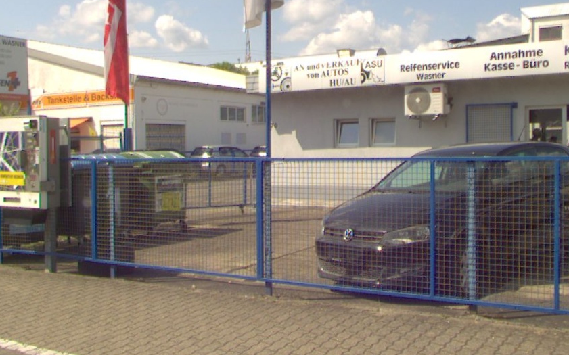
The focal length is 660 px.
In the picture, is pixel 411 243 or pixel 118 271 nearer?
pixel 411 243

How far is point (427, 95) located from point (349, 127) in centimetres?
249

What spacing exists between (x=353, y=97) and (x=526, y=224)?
37.3 feet

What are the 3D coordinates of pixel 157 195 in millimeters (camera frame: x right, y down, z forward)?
(-2147, 284, 11354)

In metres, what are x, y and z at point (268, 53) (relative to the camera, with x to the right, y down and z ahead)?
(-0.15, -1.12, 6.24)

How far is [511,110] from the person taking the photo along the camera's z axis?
46.4 ft

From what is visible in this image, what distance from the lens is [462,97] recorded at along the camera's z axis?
1471 cm

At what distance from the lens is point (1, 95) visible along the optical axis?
1070 centimetres

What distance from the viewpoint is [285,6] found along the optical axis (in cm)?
632

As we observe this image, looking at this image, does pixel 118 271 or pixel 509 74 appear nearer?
pixel 118 271

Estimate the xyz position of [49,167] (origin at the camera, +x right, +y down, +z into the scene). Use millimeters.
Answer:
(-2687, -116, 7612)

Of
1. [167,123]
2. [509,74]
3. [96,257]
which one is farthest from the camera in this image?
[167,123]

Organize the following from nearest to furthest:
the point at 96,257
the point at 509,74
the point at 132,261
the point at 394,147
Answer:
1. the point at 96,257
2. the point at 132,261
3. the point at 509,74
4. the point at 394,147

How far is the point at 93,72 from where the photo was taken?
103ft

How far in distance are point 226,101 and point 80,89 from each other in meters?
7.66

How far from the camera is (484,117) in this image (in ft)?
47.5

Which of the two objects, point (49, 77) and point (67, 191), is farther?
point (49, 77)

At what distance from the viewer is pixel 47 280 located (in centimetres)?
727

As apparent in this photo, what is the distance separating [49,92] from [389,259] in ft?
99.9

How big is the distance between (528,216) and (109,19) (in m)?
9.86

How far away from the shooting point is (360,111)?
16.0 metres

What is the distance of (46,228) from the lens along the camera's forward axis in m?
8.19

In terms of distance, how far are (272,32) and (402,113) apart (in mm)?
9672
